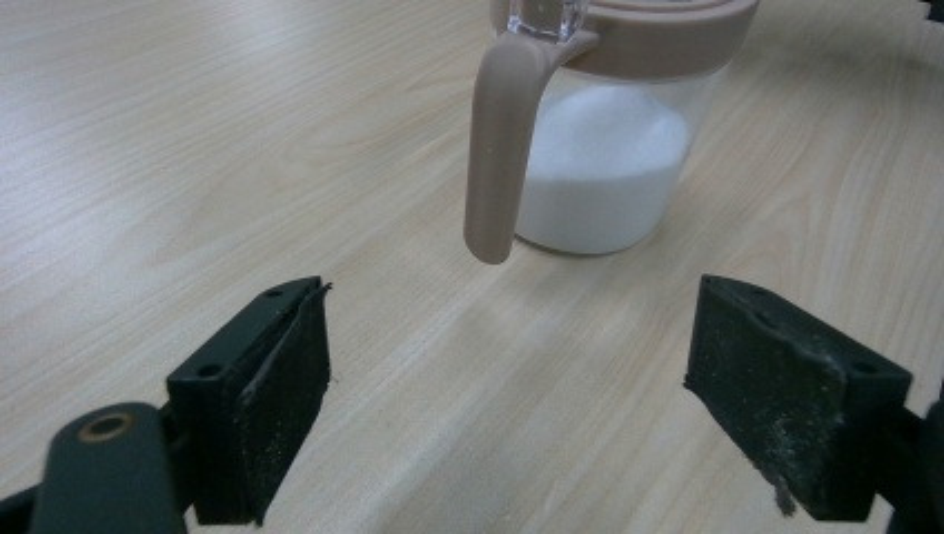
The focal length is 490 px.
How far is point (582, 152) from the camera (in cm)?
15.7
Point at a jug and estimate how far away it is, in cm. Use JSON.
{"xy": [582, 139], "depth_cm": 15.4}
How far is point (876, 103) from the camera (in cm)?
27.4
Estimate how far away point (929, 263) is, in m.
0.20
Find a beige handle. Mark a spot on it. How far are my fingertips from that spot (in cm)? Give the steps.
Where the fingertips would meet: pixel (513, 299), depth ≈ 11.4 cm
Beige handle: pixel (522, 61), depth ≈ 11.7 cm
Ahead = object depth - fingertip depth = 11.7 - 11.4 = 0.3 cm
Right of the fingertips ≈ 0.3 cm
Down from the fingertips ≈ -5.8 cm
Distance = √(ahead² + right² + down²) = √(0.3² + 0.3² + (-5.8)²) = 5.8 cm
